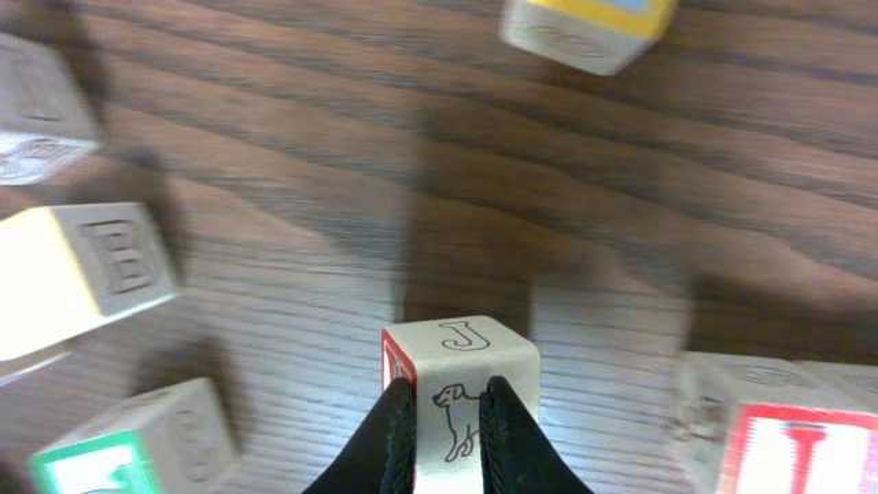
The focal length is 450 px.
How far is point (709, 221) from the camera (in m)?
0.118
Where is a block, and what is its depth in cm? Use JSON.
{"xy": [84, 258], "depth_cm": 10.5}
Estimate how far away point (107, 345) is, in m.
0.137
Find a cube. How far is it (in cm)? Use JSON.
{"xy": [50, 135], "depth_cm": 11.2}
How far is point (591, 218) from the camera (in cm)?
12.1
